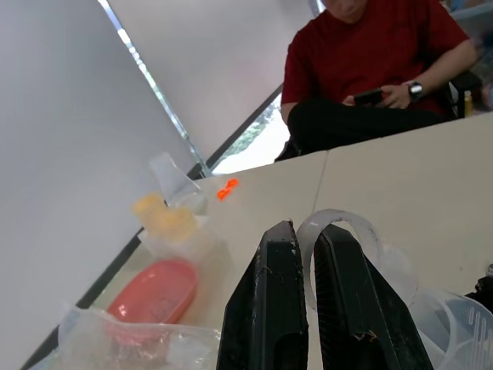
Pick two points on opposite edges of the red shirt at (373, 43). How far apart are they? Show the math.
True size ~ 50.9 cm
Endpoints: (286, 70), (453, 20)
Size in the image = sqrt((453 - 286)**2 + (70 - 20)**2) = 174 px
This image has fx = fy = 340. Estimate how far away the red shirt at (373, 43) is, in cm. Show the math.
Depth = focal length * true size / size in the image = 340 * 50.9 / 174 = 99.5 cm
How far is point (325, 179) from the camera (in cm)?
63.3
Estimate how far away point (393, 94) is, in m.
0.890
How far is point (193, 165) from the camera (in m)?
1.040
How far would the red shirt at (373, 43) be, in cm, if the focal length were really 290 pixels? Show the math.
Depth = focal length * true size / size in the image = 290 * 50.9 / 174 = 84.8 cm
